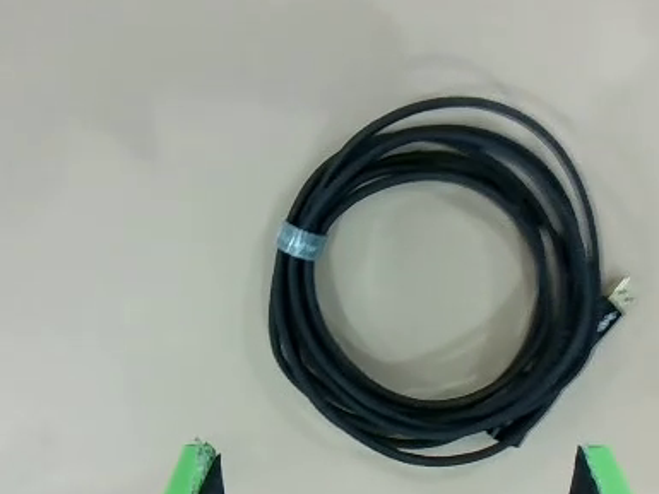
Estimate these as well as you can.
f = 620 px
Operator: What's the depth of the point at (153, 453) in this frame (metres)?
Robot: 0.272 m
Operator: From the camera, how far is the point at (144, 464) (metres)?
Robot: 0.272 m
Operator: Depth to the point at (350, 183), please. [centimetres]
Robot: 24.2 cm
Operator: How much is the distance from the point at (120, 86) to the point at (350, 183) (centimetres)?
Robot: 10.8 cm
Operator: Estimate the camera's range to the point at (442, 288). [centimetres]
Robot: 25.4 cm
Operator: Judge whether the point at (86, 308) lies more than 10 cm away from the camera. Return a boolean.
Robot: true
